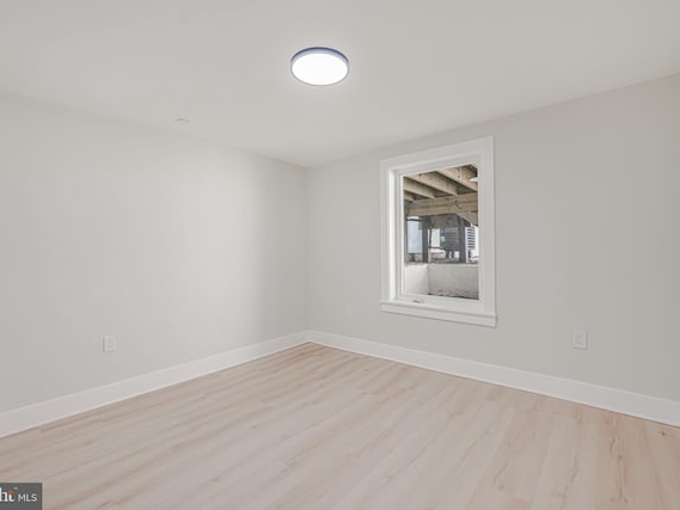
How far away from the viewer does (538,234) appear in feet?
9.13

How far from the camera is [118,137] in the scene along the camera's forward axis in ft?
9.35

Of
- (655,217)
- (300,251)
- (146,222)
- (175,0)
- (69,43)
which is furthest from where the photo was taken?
(300,251)

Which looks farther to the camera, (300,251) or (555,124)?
(300,251)

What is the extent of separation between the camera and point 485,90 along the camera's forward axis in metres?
2.43

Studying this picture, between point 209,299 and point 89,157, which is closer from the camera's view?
point 89,157

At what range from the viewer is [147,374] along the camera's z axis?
2.98m

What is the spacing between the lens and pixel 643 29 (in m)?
1.79

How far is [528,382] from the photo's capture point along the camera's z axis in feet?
9.29

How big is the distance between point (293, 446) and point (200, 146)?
110 inches

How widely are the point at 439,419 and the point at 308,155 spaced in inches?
118

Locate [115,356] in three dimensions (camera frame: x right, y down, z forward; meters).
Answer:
(-1.82, 0.83, 2.81)

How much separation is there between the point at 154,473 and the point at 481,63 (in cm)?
299

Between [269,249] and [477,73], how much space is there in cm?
275

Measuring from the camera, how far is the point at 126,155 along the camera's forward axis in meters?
2.89

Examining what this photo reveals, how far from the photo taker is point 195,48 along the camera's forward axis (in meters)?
1.92

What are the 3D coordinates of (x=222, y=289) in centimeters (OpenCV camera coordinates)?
(-121, 36, 358)

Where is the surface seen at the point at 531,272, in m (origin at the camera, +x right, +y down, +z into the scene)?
(1.58, 0.15, 2.82)

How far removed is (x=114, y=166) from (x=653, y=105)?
400 cm

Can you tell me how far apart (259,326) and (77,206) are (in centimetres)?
207

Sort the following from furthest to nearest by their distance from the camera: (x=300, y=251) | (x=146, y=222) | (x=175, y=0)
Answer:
(x=300, y=251) → (x=146, y=222) → (x=175, y=0)

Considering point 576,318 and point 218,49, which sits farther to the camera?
point 576,318

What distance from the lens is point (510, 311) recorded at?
2.93m
